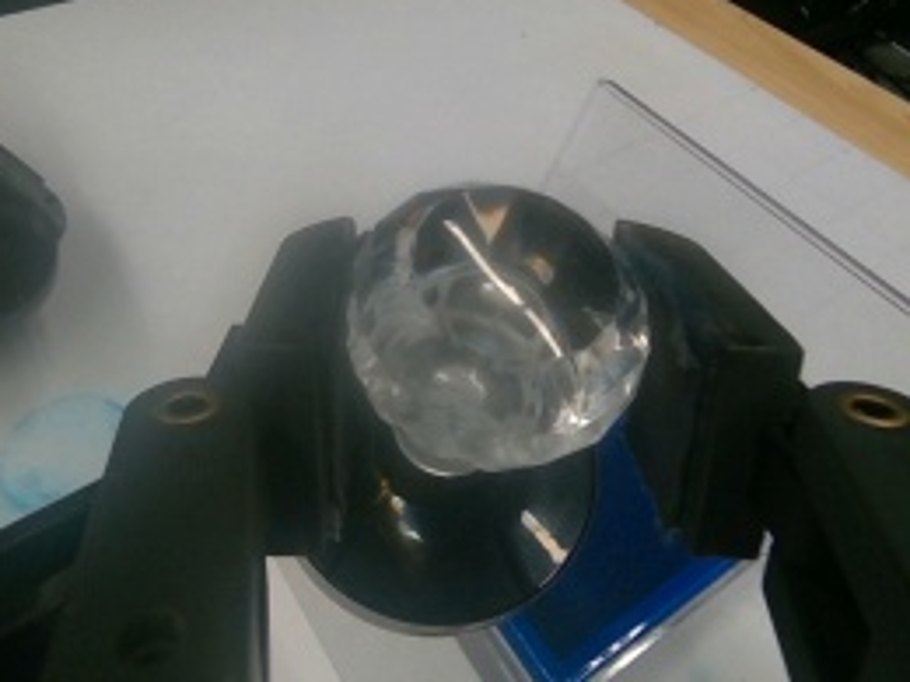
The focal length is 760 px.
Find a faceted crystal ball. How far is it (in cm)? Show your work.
Pixel: (498, 334)
Edges: (348, 330), (645, 330)
Apparent span = 645 - 348 = 297 px
Physical span: about 3.3 cm
Depth = focal length * physical span / apparent span = 760 * 3.3 / 297 = 8.4 cm
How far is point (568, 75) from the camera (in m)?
0.428
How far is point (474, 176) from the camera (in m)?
0.363
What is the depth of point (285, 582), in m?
0.230
